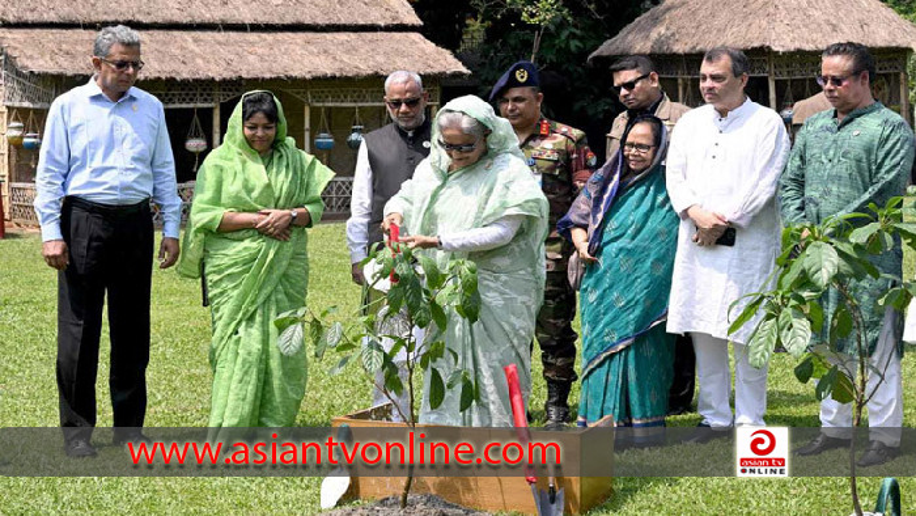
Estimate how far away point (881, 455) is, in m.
6.223
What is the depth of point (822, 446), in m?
6.445
